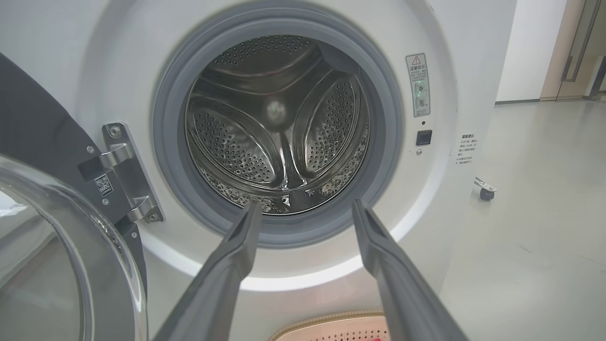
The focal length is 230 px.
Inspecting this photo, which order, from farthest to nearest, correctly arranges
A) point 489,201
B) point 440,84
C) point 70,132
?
point 489,201, point 440,84, point 70,132

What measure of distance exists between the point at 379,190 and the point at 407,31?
0.197 metres

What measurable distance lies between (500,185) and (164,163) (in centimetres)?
129.9

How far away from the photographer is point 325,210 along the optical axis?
35.5 centimetres

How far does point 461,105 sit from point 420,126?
5.1cm

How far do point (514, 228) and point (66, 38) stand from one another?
3.783 ft

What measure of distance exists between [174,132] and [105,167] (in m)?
0.079

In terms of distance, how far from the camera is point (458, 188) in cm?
34.2

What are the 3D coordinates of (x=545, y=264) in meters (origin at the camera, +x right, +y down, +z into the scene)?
(0.714, 0.245, 0.646)

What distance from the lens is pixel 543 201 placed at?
0.904 metres

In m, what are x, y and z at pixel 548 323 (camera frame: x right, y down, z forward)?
(0.568, 0.330, 0.496)

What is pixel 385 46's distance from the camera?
25.6cm

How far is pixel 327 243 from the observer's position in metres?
0.371

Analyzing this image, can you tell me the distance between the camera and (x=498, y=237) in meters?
0.753

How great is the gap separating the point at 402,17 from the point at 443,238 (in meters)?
0.330

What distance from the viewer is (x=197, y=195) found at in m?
0.305

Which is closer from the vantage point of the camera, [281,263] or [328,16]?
[328,16]

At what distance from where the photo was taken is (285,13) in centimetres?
22.7

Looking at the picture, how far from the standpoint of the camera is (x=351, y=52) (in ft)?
0.828

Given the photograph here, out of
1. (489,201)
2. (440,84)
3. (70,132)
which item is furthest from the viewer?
(489,201)

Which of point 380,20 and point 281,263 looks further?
point 281,263

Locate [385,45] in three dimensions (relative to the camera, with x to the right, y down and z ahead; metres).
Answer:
(0.091, -0.152, 0.255)

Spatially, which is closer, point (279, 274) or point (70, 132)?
point (70, 132)
